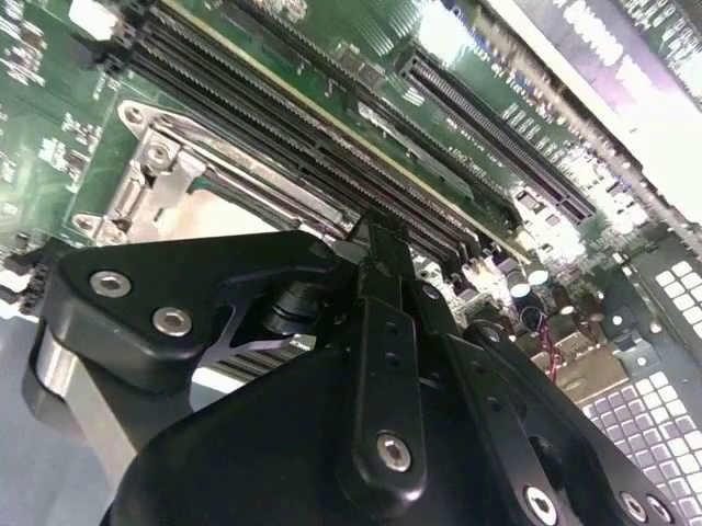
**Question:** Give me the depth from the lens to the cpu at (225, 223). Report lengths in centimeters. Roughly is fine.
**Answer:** 16 cm

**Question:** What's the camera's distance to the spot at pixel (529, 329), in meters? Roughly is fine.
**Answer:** 0.19 m

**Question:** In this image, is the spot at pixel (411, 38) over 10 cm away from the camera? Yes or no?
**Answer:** yes

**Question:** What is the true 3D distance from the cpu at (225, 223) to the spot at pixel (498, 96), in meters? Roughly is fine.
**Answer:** 0.11 m

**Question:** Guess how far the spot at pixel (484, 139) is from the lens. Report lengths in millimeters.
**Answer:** 139 mm

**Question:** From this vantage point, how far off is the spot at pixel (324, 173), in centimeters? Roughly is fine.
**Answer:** 16 cm

